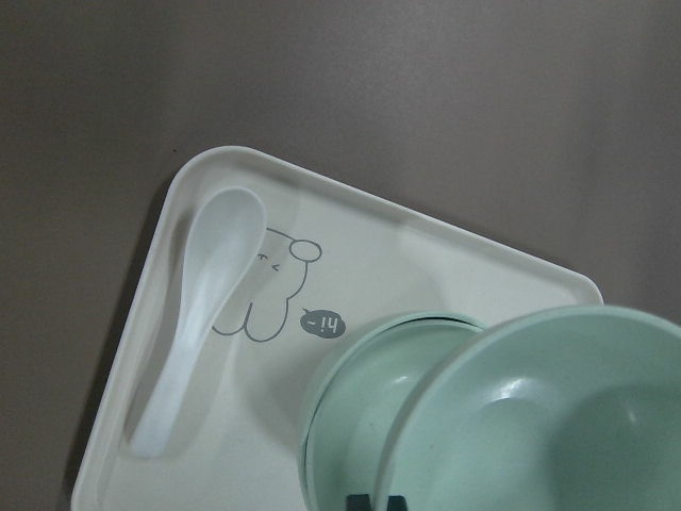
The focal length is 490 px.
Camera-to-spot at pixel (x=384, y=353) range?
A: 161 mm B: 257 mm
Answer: B: 257 mm
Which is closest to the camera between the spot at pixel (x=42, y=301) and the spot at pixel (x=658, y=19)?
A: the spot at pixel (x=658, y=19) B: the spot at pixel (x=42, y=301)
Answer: B: the spot at pixel (x=42, y=301)
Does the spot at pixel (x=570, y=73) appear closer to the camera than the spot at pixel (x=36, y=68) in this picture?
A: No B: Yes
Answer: A: No
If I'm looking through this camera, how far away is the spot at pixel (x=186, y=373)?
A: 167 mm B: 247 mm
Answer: B: 247 mm
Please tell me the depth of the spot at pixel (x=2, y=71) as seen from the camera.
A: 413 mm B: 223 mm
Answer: B: 223 mm
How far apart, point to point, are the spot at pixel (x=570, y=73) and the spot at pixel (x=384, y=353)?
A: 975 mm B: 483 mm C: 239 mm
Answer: C: 239 mm
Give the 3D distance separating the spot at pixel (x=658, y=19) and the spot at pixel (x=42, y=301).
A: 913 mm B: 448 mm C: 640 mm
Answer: B: 448 mm
